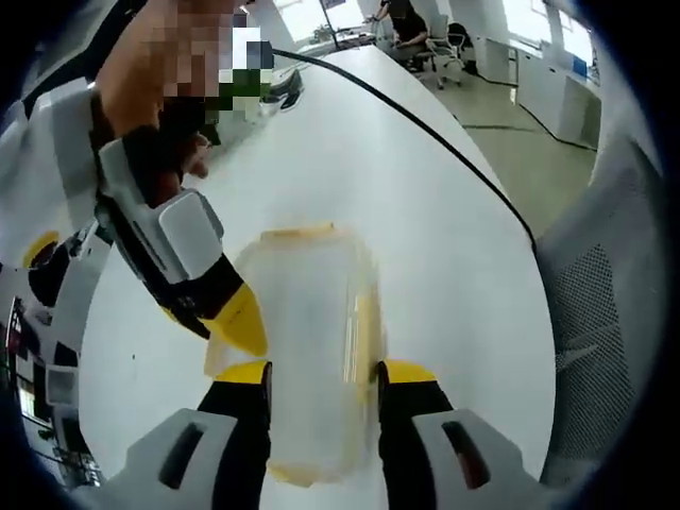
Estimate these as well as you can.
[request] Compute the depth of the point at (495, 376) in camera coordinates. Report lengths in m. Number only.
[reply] 0.131
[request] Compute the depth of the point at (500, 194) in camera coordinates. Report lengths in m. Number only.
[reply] 0.206
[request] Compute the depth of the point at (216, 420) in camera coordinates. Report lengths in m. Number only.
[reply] 0.047
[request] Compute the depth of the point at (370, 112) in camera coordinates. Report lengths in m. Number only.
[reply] 0.388
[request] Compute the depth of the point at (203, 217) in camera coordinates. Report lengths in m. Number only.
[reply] 0.072
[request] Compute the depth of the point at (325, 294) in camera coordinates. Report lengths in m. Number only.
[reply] 0.220
